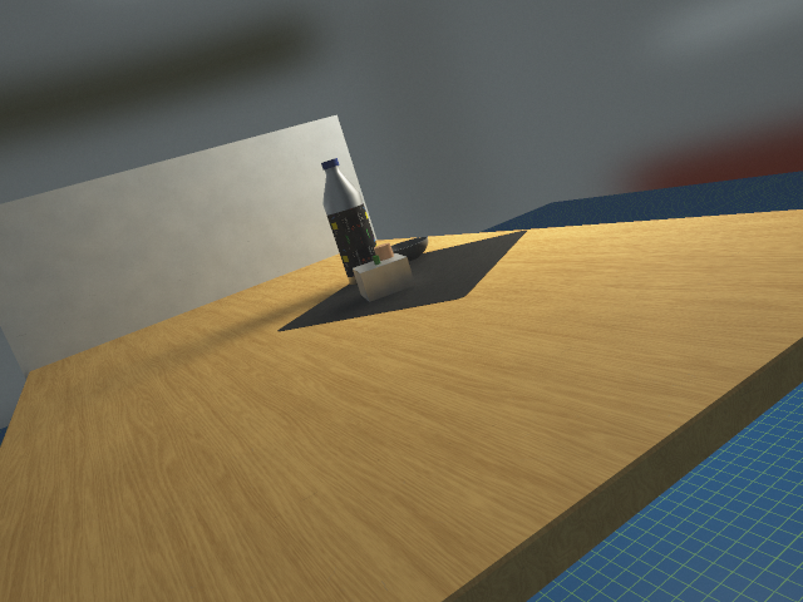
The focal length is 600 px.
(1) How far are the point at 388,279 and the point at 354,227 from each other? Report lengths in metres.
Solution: 0.18 m
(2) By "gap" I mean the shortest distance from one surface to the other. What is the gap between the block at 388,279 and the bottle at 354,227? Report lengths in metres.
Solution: 0.10 m
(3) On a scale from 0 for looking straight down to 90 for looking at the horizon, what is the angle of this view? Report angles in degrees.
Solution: 77°
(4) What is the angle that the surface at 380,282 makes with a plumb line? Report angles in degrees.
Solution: 0°
